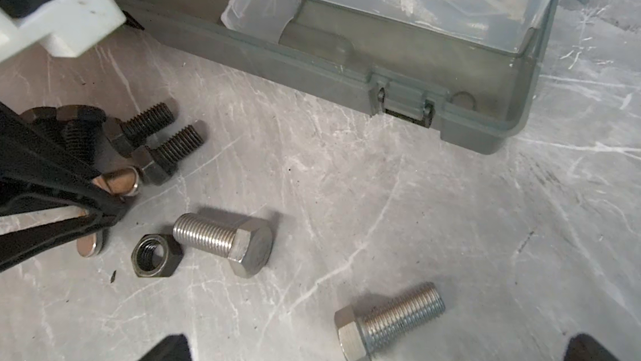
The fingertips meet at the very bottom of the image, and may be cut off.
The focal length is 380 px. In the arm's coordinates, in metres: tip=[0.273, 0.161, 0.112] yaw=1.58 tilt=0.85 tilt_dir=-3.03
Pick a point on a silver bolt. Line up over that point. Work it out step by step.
Silver bolt: pixel (389, 325)
Going straight down, the gripper lands at: (394, 327)
Gap right in the image ~ -0.002 m
Gap up in the image ~ 0.000 m
Image right, in the arm's axes = (cos(yaw), sin(yaw)) = (cos(1.58), sin(1.58)) = (-0.009, 1.000)
Image up, in the arm's axes = (-sin(yaw), cos(yaw)) = (-1.000, -0.009)
Move = gap right * image right + gap up * image up = -0.002 * (-0.009, 1.000) + 0.000 * (-1.000, -0.009) = (0.000, -0.002) m
Goal = tip + move = (0.273, 0.161) + (0.000, -0.002) = (0.273, 0.159) m
Length of the move = sqrt(0.000**2 + (-0.002)**2) = 0.002 m
Lined up before moving (within 0.02 m)? 0.002 < 0.02, so yes
